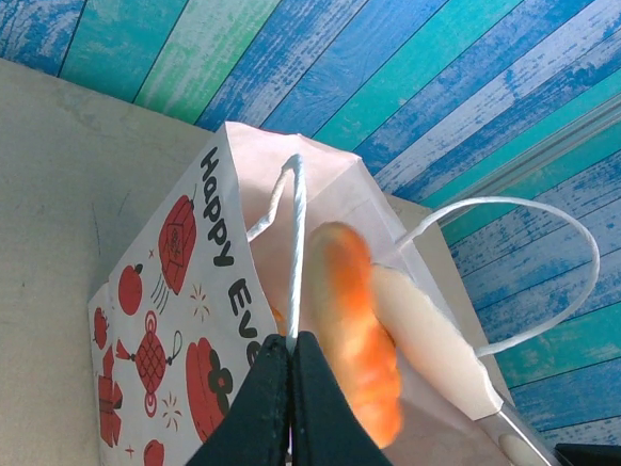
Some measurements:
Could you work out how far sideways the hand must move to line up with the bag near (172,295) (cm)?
Left 7.0 centimetres
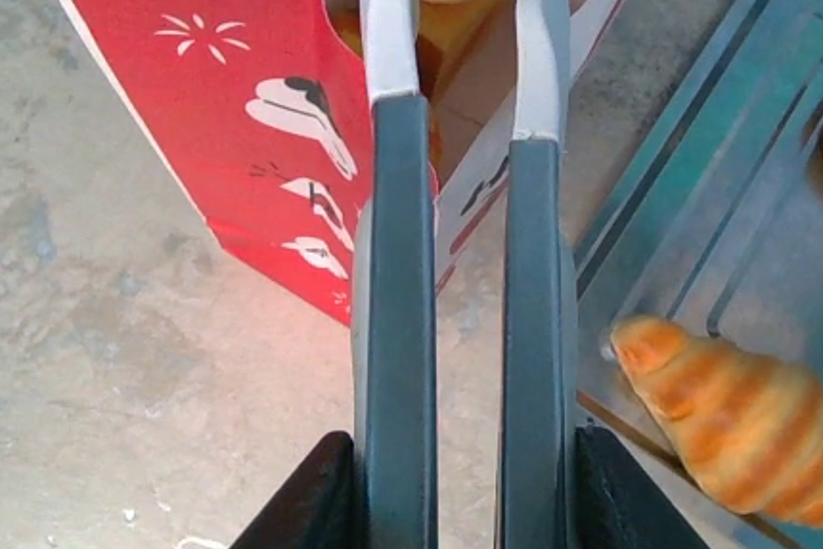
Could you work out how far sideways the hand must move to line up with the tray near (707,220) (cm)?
Right 13.8 centimetres
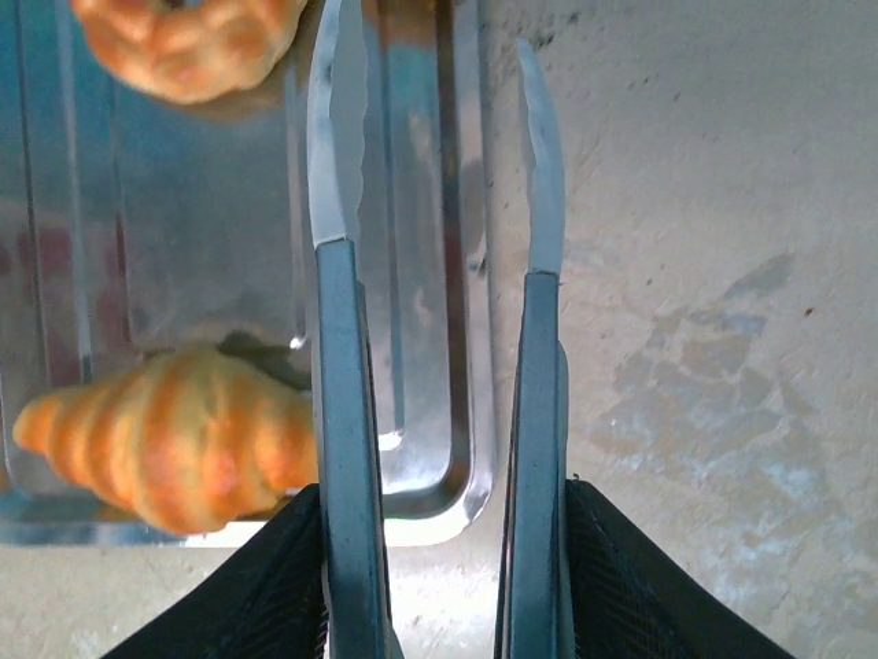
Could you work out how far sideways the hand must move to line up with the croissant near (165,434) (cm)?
Left 10.7 centimetres
